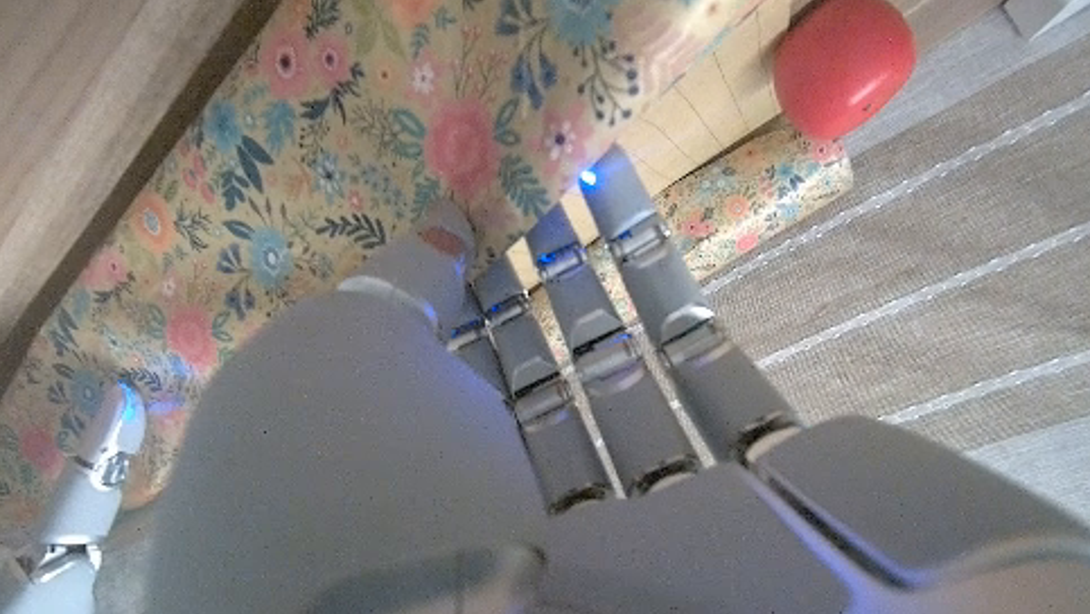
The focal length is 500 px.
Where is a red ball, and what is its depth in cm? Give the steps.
Location: (849, 48)
Edge pixels: (801, 23), (884, 106)
Size in the image = √((884 - 801)² + (106 - 23)²) = 117 px
Physical size ≈ 7.5 cm
Distance = focal length × physical size / size in the image = 500 × 7.5 / 117 = 32.1 cm
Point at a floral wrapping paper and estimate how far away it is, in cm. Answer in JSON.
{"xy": [443, 75], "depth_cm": 12.0}
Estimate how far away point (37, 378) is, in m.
0.221
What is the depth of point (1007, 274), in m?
0.525
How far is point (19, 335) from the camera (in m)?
0.230
